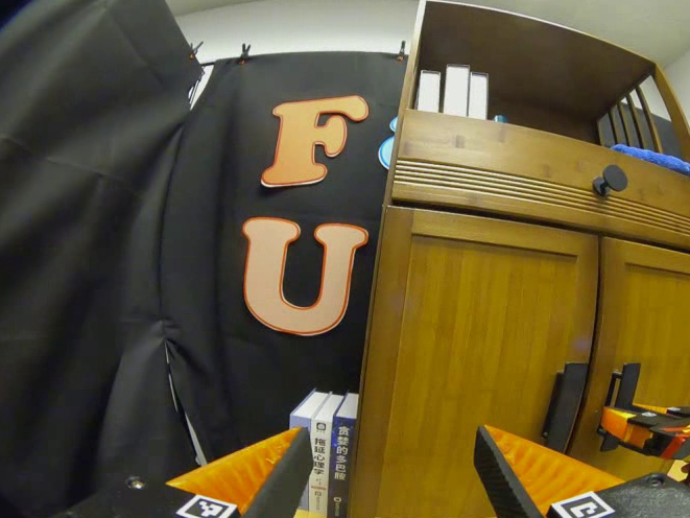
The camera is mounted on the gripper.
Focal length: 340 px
Q: If you stretched a string from the spot at <618, 472> straight to the spot at <430, 344>, how long would it be? Use cm. Tell me briefly.
A: 41.4cm or so.
Q: How far away from the viewer does the spot at <618, 472> sit? Use cm. Tell me briefly.
A: 27.2cm, roughly.
Q: How far does the camera sit from the spot at <139, 189>? Use cm. Answer in a sentence.
A: That's 71.6cm.
Q: Given the spot at <446, 172> and the spot at <405, 57>, return the one farther from the camera. Answer in a sentence.
A: The more distant is the spot at <405, 57>.
Q: what depth is the spot at <525, 377> at
Use cm. Answer in a sentence.
A: It's about 32.6cm away.
Q: What distance separates the spot at <663, 380> from the camera? Use cm. Answer in a sentence.
A: The depth is 28.1cm.
